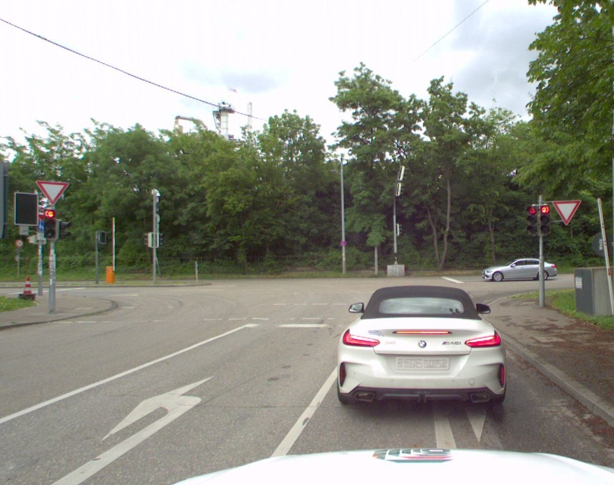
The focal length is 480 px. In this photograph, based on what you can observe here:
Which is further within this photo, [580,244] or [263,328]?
[580,244]

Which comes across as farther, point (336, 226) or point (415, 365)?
point (336, 226)

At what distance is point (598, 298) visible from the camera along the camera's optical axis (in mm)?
10659

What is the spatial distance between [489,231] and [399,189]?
10155 mm

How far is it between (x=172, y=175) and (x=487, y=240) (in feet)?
86.9

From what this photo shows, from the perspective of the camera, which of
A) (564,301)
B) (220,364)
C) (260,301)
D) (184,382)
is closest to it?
(184,382)

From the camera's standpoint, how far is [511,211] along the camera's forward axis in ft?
128

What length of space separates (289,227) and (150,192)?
11.0 meters

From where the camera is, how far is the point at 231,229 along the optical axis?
135ft

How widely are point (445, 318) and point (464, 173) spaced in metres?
38.1

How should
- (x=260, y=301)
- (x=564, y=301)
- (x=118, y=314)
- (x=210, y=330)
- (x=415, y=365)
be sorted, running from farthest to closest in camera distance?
1. (x=260, y=301)
2. (x=118, y=314)
3. (x=564, y=301)
4. (x=210, y=330)
5. (x=415, y=365)

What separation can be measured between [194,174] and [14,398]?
119 ft

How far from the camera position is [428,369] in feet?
14.8

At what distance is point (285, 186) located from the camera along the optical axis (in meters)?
40.0

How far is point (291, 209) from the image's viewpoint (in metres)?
47.7

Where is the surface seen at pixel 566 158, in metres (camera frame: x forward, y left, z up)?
(14.89, -8.79, 2.83)

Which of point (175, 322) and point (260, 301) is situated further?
point (260, 301)

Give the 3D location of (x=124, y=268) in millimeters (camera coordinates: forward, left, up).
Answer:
(45080, 15076, -2304)

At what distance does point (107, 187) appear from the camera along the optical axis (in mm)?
44057

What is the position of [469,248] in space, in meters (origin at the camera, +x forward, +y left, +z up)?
(39.14, -14.03, -0.48)

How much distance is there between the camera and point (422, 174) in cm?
3884

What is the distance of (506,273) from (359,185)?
52.2 feet

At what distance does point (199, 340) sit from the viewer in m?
10.3
